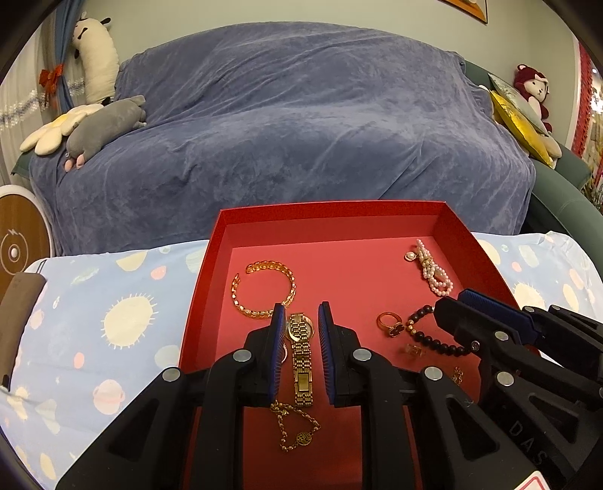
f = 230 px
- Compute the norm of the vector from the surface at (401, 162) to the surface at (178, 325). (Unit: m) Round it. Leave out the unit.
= 0.67
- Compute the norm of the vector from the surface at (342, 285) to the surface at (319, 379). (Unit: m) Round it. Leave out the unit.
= 0.09
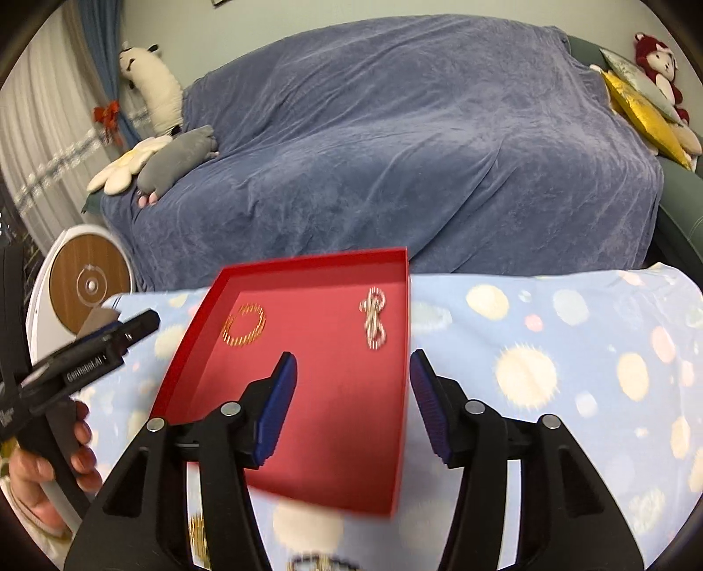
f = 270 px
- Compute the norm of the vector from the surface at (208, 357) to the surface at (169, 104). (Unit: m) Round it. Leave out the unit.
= 1.73
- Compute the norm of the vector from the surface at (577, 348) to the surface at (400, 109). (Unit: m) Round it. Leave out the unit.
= 0.91
